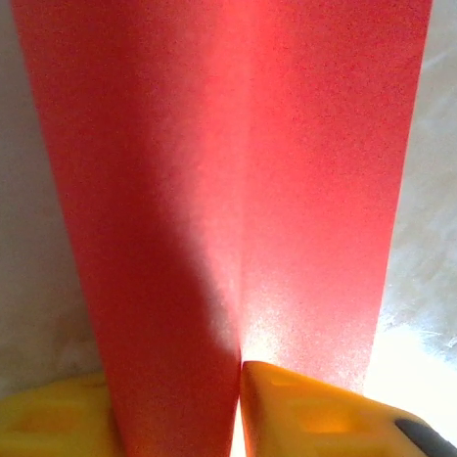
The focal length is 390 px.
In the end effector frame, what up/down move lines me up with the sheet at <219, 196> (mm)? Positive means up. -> +48
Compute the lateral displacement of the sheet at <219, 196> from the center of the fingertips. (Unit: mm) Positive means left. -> -6
